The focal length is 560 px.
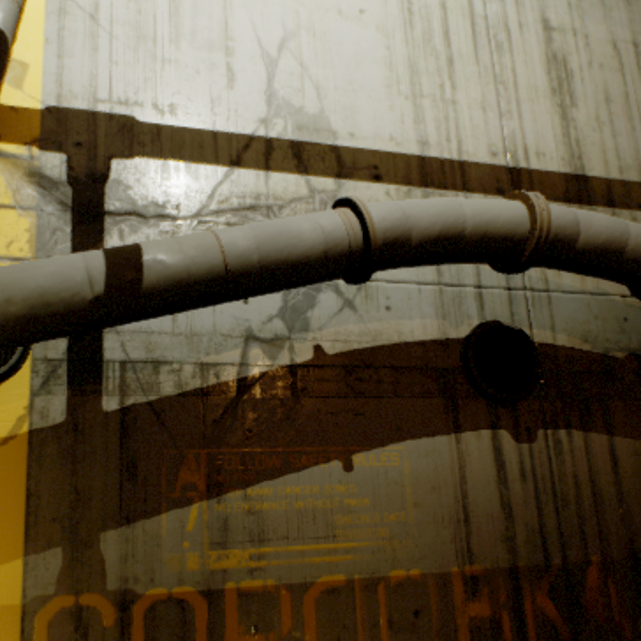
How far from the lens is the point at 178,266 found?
3.58 meters

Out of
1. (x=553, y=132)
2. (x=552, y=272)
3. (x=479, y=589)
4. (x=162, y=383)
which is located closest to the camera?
(x=162, y=383)

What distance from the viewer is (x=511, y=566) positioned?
501cm

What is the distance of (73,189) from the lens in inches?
188

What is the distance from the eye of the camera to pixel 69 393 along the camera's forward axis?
421 centimetres

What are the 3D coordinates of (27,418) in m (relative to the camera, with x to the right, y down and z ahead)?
(-2.25, 0.75, 4.04)

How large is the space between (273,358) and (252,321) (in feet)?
1.23

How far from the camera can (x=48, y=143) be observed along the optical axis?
15.9ft

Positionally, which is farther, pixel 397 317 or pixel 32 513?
pixel 397 317

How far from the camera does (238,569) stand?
13.8ft

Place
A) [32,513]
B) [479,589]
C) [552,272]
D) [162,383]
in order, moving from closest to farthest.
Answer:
[32,513]
[162,383]
[479,589]
[552,272]

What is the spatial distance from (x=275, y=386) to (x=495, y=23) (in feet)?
16.6

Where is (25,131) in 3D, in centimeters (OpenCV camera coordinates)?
(-253, -159, 481)

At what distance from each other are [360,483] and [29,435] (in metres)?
2.73

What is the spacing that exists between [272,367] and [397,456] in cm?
137

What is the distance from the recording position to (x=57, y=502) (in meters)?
3.92

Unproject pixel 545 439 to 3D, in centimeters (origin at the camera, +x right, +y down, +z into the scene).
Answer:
(213, 118, 557)

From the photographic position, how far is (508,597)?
4.90 meters

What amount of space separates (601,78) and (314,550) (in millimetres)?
6425

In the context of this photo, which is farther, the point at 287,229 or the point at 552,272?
the point at 552,272

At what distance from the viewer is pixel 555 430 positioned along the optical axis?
5.64 metres

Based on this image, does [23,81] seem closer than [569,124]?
Yes

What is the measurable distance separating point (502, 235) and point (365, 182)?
1709 mm
